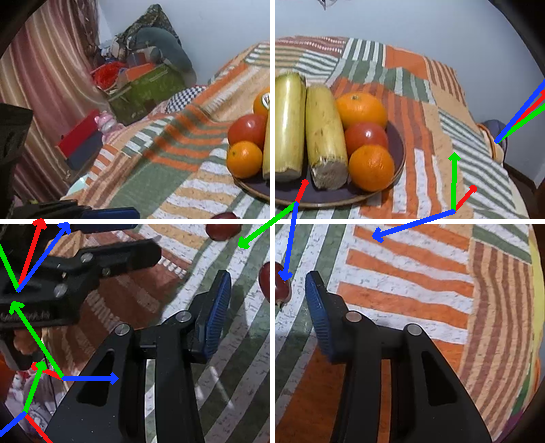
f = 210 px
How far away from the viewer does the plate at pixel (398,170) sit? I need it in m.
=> 0.15
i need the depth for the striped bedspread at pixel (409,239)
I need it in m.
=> 0.14
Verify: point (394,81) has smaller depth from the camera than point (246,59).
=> Yes
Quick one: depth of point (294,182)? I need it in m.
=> 0.19
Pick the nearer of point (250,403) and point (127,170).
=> point (250,403)
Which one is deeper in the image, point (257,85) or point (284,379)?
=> point (257,85)
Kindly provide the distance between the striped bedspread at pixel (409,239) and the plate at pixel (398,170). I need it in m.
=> 0.06
